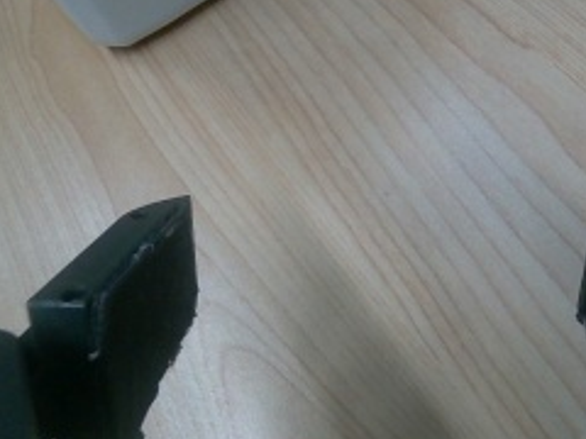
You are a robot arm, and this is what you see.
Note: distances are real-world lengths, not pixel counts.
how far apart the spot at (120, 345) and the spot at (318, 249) It's about 0.087 m.
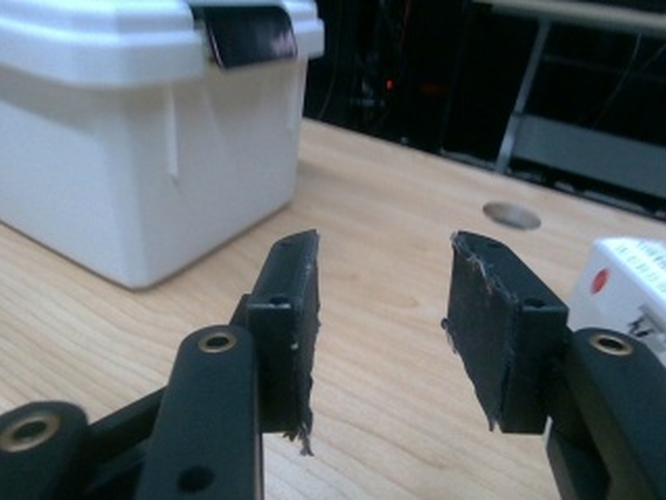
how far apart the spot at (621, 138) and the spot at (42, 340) It's about 1.651 m.
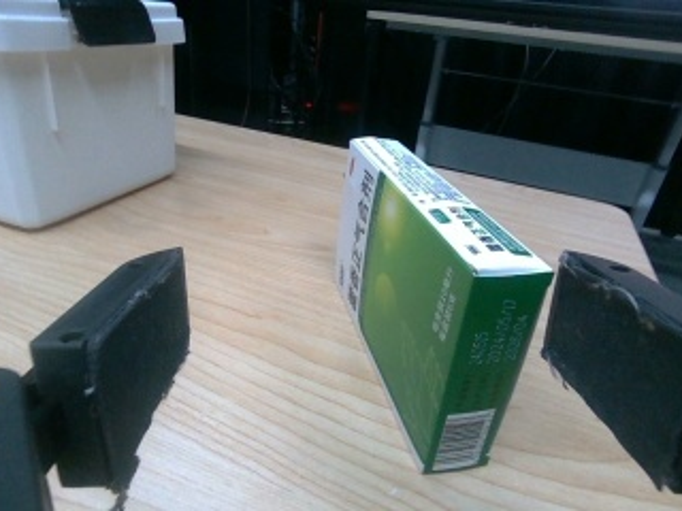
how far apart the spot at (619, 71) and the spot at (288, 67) It's about 1.191 m.
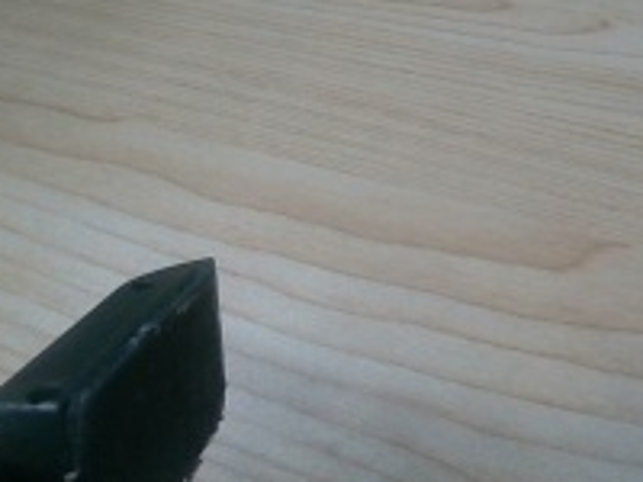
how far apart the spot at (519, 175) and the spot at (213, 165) It's about 0.078 m.
